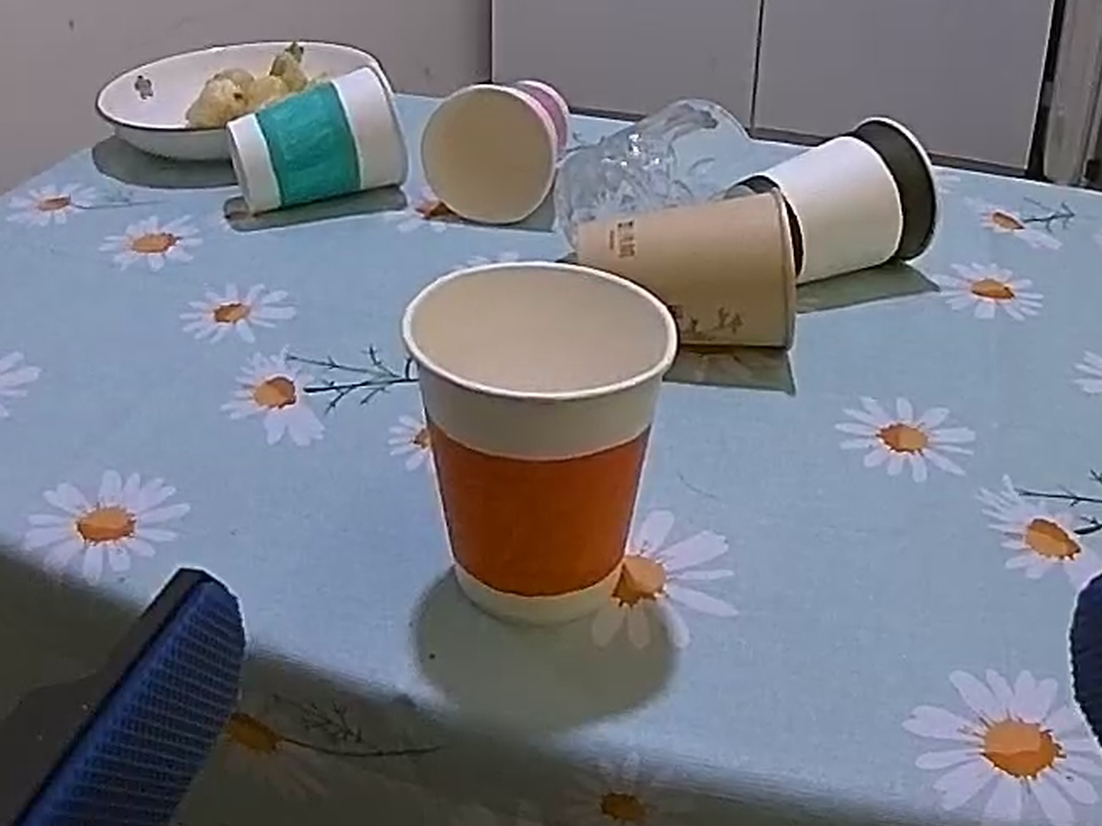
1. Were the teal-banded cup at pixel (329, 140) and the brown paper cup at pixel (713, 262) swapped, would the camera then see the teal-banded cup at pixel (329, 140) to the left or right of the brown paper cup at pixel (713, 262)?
Right.
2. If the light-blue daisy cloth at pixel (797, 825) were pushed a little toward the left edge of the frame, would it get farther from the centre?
No.
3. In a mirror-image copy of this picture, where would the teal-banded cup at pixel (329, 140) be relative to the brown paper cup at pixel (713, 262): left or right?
Right.
